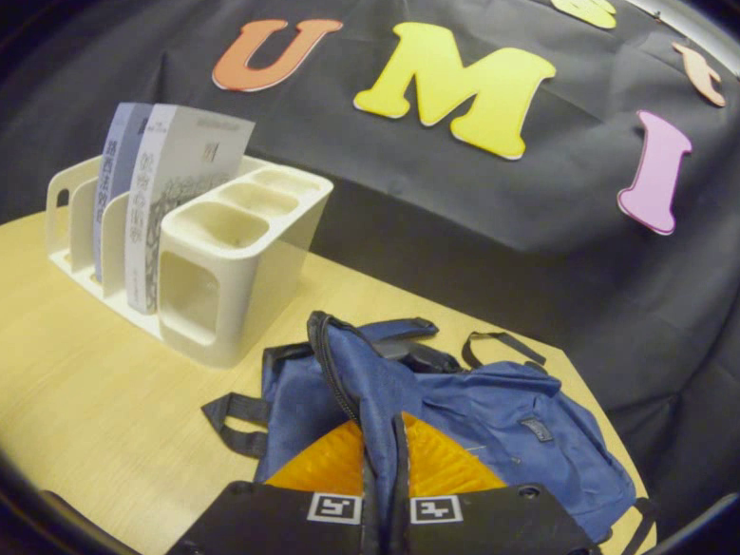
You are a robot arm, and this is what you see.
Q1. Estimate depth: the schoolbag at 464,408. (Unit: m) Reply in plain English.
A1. Maybe 0.264 meters.

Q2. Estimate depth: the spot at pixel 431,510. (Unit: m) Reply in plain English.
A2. Maybe 0.054 meters.

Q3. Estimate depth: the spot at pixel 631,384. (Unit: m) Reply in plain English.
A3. Maybe 0.552 meters.

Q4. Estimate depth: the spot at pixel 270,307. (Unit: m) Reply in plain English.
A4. Maybe 0.351 meters.

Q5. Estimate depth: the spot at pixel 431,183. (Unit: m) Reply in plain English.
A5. Maybe 0.575 meters.

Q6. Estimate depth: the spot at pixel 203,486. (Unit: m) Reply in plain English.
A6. Maybe 0.160 meters.

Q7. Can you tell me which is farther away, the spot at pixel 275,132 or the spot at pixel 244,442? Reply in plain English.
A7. The spot at pixel 275,132 is more distant.

